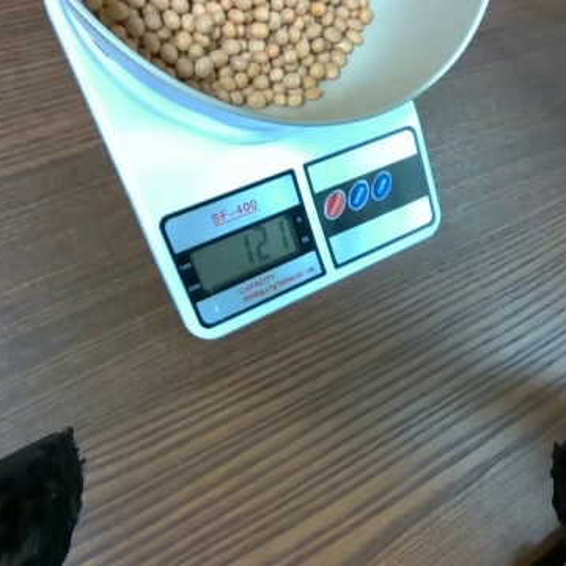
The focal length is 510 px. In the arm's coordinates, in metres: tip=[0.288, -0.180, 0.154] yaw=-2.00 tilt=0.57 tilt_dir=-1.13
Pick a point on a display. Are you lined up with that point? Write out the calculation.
Display: at (236, 258)
Where the gripper would land: (195, 342)
Error right in the picture ≈ 0.016 m
Error up in the picture ≈ 0.042 m
Picture right, in the arm's axes = (cos(yaw), sin(yaw)) = (cos(-2.00), sin(-2.00)) = (-0.416, -0.909)
Picture up, in the arm's axes = (-sin(yaw), cos(yaw)) = (0.909, -0.416)
Move = error right × picture right + error up × picture up = 0.016 × (-0.416, -0.909) + 0.042 × (0.909, -0.416) = (0.032, -0.032) m
Target = tip + move = (0.288, -0.180) + (0.032, -0.032) = (0.320, -0.212) m
Distance to move = √(0.032² + (-0.032)²) = 0.045 m
Lined up (within 0.02 m)? 0.045 ≥ 0.02, so no
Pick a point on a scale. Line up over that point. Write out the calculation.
Scale: at (277, 206)
Where the gripper would land: (195, 342)
Error right in the picture ≈ 0.035 m
Error up in the picture ≈ 0.066 m
Picture right, in the arm's axes = (cos(yaw), sin(yaw)) = (cos(-2.00), sin(-2.00)) = (-0.416, -0.909)
Picture up, in the arm's axes = (-sin(yaw), cos(yaw)) = (0.909, -0.416)
Move = error right × picture right + error up × picture up = 0.035 × (-0.416, -0.909) + 0.066 × (0.909, -0.416) = (0.045, -0.059) m
Target = tip + move = (0.288, -0.180) + (0.045, -0.059) = (0.333, -0.239) m
Distance to move = √(0.045² + (-0.059)²) = 0.074 m
Already lined up (within 0.02 m)? 0.074 ≥ 0.02, so no
